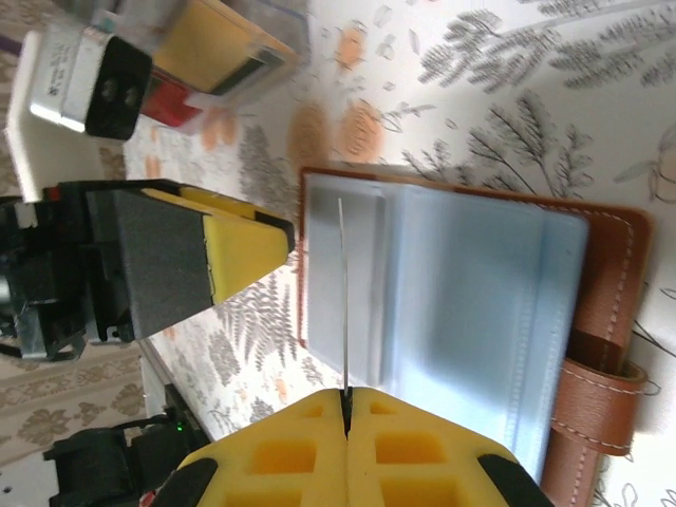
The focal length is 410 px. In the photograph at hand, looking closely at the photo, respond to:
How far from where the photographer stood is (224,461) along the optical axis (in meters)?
0.062

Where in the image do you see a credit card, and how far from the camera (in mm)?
[343, 297], 186 mm

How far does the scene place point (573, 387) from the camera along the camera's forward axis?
0.361ft

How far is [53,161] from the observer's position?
0.572 ft

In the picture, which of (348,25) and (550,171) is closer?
(550,171)

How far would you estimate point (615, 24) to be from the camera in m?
0.102

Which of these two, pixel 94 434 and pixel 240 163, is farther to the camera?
pixel 94 434

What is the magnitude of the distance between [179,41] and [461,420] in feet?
0.750

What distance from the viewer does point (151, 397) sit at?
69.4 centimetres

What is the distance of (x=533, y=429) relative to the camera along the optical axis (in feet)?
0.394

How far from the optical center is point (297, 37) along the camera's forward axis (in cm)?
20.6

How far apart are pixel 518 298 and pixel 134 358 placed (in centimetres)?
77.8

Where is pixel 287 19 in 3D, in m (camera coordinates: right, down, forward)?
(-0.026, -0.115, 0.202)

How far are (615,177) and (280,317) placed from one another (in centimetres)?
21.0

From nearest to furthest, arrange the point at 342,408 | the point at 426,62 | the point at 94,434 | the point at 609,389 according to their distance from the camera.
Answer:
1. the point at 342,408
2. the point at 609,389
3. the point at 426,62
4. the point at 94,434

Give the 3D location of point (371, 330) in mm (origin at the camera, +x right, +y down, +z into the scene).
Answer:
(13, 34, 181)

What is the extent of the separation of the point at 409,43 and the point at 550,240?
9.3 cm

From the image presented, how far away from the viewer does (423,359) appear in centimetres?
15.6
